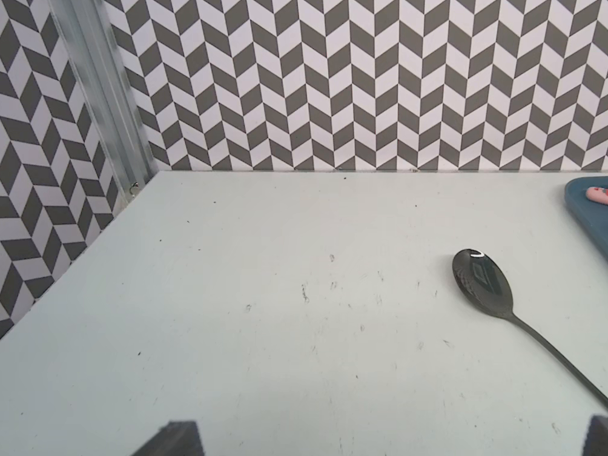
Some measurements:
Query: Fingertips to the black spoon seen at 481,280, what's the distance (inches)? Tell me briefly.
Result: It's 8.2 inches.
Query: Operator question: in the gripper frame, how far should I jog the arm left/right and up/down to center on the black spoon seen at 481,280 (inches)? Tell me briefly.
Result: Go 3.2 inches to the right and 3.7 inches down.
